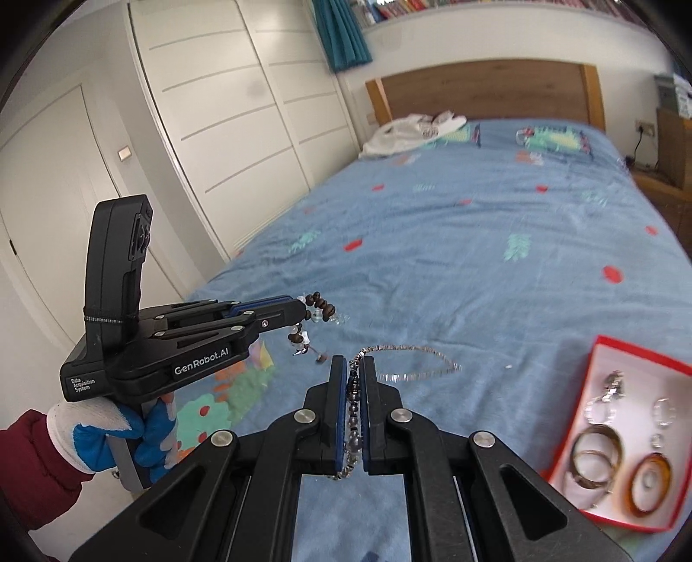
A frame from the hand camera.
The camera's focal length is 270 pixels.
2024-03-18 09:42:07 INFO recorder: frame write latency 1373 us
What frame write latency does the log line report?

The log line reports a frame write latency of 1373 us.

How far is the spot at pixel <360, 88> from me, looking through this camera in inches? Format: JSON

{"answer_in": 61.8}

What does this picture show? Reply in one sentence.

Two black grippers, one held by a gloved hand, are handling beaded jewellery over a bed with a patterned blue cover, next to a red-edged box of bracelets and other jewellery.

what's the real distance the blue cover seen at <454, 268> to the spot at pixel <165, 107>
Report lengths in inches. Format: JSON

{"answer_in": 52.5}

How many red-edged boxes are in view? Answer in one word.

One

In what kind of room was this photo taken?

A bedroom

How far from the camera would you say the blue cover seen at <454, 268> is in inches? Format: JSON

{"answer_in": 16.9}

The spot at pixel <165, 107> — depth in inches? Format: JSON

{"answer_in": 29.7}

